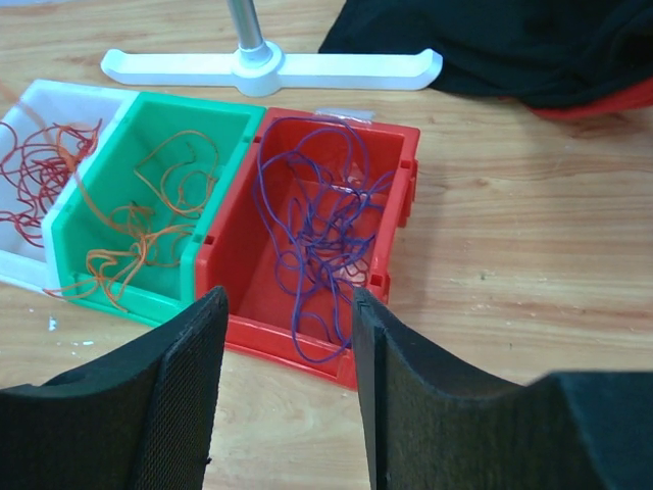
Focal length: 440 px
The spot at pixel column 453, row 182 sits 15.0 inches from the camera.
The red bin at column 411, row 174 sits 11.8 inches from the camera.
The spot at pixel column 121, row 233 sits 14.5 inches from the camera.
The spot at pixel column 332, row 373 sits 11.1 inches from the camera.
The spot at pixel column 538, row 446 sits 1.5 inches from the camera.
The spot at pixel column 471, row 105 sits 16.6 inches from the camera.
